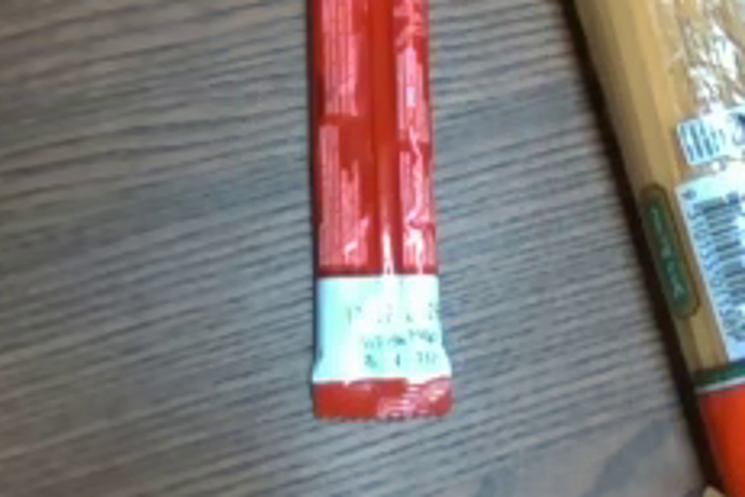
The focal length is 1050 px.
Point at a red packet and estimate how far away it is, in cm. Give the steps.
Location: (385, 369)
Endpoints: (315, 110), (431, 106)
Size in the image = sqrt((431 - 315)^2 + (110 - 106)^2) = 116 px
True size: about 2.8 cm
Distance = focal length * true size / size in the image = 1050 * 2.8 / 116 = 25.3 cm
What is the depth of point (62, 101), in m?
0.25
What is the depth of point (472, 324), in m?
0.26
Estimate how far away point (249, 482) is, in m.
0.25
